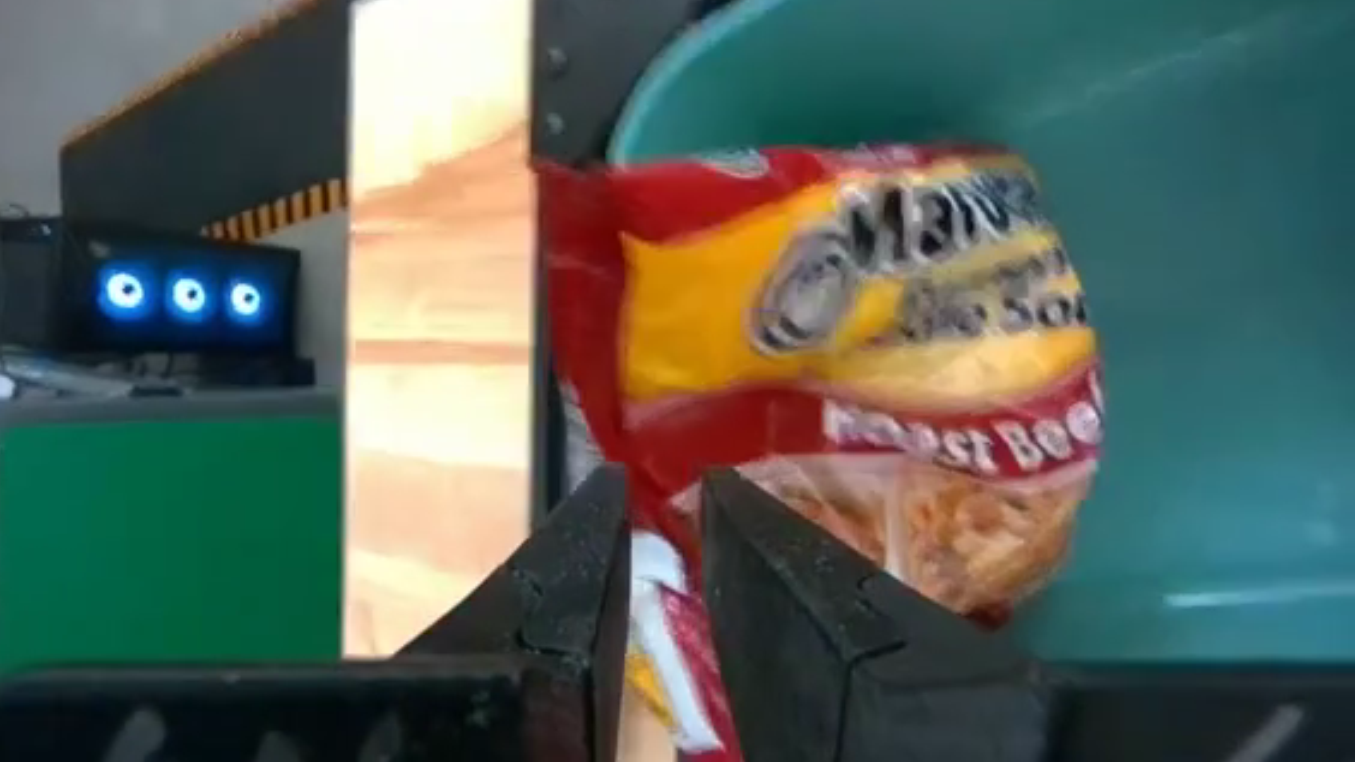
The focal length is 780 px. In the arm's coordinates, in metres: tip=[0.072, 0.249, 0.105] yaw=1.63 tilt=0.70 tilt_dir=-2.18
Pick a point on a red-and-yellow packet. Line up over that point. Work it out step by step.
Red-and-yellow packet: pixel (839, 381)
Where the gripper would land: (872, 458)
Gap right in the picture ≈ 0.015 m (measured in the arm's xy plane; from this camera angle, the point appears left of the landing spot)
Gap up in the picture ≈ 0.017 m
Picture right, in the arm's axes = (cos(yaw), sin(yaw)) = (cos(1.63), sin(1.63)) = (-0.059, 0.998)
Picture up, in the arm's axes = (-sin(yaw), cos(yaw)) = (-0.998, -0.059)
Move = gap right * picture right + gap up * picture up = 0.015 * (-0.059, 0.998) + 0.017 * (-0.998, -0.059) = (-0.018, 0.014) m
Goal = tip + move = (0.072, 0.249) + (-0.018, 0.014) = (0.054, 0.263) m
Length of the move = sqrt((-0.018)^2 + 0.014^2) = 0.023 m
Lined up already (within 0.02 m)? 0.023 >= 0.02, so no
